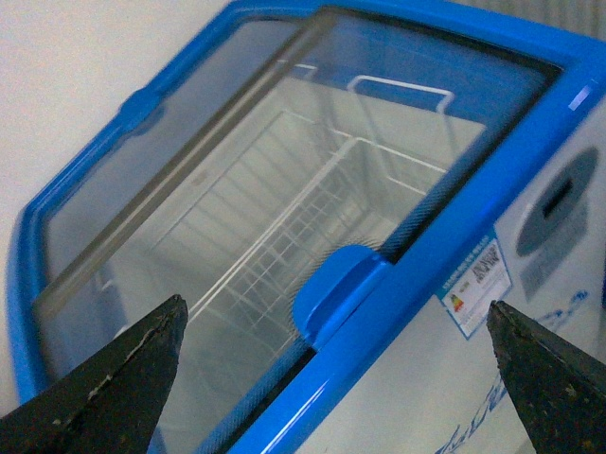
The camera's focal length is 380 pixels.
In camera coordinates, the handle at column 341, row 288 has a depth of 22.4 cm.
To reach the handle at column 341, row 288, the hand has to go right.
